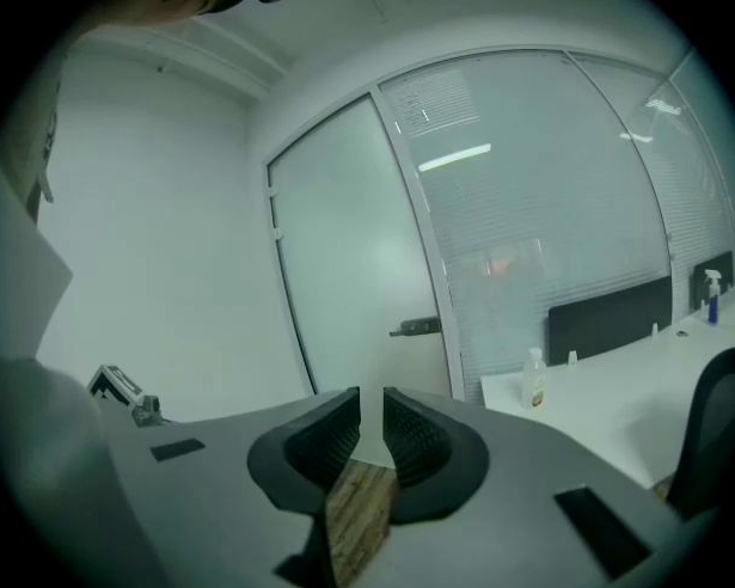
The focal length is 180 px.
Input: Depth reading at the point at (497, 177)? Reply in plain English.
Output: In this image, the depth of the point at (497, 177) is roughly 49.0 centimeters.
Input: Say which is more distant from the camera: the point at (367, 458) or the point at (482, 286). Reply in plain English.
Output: In this photo, of the point at (367, 458) and the point at (482, 286), the more distant one is the point at (367, 458).
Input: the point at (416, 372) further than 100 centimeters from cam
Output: nope
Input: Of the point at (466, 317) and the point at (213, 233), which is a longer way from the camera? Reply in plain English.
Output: Given the point at (466, 317) and the point at (213, 233), the farther one from the lens is the point at (213, 233).
